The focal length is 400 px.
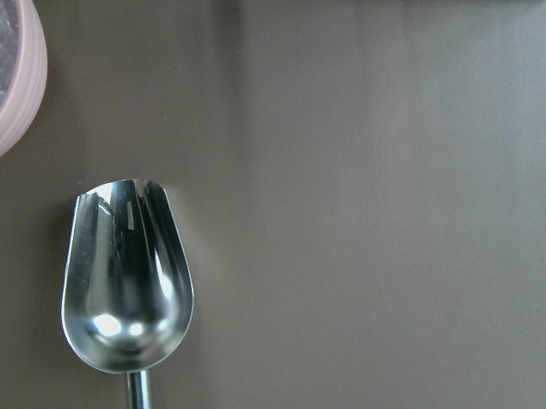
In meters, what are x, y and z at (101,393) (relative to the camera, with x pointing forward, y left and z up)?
(0.330, 0.143, -0.158)

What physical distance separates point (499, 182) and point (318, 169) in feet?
0.523

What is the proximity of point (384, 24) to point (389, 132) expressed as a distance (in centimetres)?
9.3

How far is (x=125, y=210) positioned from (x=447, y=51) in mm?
303

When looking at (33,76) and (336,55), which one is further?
(336,55)

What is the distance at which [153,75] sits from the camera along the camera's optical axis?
0.332 metres

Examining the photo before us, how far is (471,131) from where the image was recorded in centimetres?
34.5

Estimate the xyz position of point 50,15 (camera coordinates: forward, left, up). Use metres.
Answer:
(0.328, 0.184, 0.157)

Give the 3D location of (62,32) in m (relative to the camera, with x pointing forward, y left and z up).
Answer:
(0.328, 0.174, 0.143)

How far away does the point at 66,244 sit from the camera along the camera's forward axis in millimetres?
328

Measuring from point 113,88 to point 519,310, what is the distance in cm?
39.7

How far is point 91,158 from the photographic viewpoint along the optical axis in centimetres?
32.9

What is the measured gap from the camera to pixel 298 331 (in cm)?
33.8

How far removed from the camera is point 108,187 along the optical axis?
1.048ft

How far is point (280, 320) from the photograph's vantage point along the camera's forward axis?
0.337 metres

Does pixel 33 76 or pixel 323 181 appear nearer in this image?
pixel 33 76

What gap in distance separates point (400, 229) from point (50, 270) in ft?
0.968

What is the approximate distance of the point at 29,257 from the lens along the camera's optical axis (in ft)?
1.073

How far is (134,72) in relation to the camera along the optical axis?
1.086ft

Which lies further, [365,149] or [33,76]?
[365,149]

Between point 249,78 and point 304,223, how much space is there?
131mm
